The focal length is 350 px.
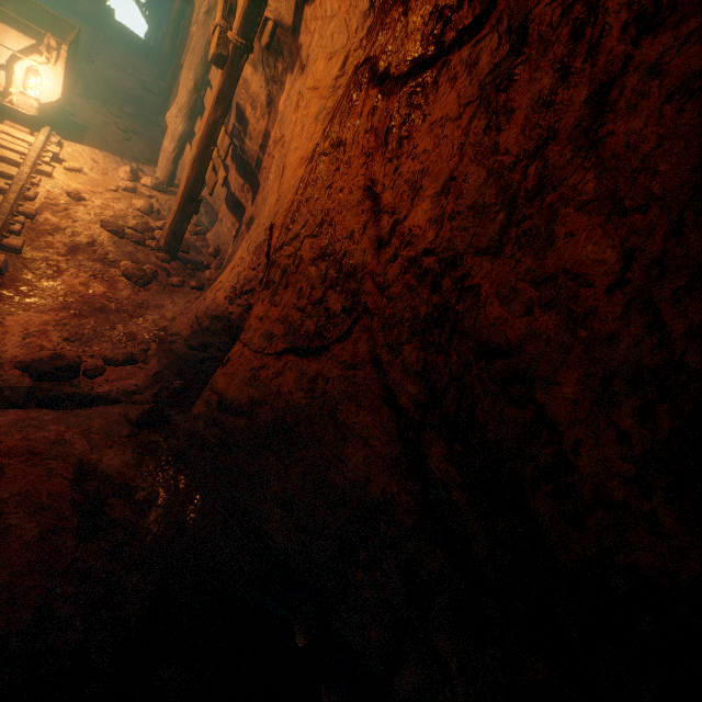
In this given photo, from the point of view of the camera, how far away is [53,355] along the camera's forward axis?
125 inches

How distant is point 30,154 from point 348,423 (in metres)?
6.28

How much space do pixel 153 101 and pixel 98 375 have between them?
10.6 meters

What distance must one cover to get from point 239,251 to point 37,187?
315cm

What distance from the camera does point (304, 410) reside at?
254 cm

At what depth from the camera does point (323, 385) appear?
248cm

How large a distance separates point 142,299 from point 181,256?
140cm

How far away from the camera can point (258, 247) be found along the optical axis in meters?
3.52

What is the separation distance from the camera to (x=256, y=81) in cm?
481

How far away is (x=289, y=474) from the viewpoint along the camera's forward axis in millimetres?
2545

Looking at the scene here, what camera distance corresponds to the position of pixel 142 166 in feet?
23.7

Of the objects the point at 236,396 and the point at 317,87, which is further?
the point at 317,87

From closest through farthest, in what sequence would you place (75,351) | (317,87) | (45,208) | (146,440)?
(146,440)
(317,87)
(75,351)
(45,208)

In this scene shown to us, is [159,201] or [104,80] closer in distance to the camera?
[159,201]

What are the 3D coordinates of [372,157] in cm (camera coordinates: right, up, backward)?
(14, 123, -223)

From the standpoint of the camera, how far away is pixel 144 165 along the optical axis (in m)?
7.31

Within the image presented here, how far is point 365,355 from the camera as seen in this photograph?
2.27 m

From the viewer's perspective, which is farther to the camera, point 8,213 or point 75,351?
point 8,213

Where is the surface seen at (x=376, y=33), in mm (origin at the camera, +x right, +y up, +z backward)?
(178, 2189, -2420)

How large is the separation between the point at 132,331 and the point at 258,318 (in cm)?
203

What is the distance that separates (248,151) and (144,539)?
203 inches

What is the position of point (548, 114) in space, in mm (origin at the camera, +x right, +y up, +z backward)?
(765, 913, -1355)

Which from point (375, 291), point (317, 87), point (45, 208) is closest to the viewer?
point (375, 291)
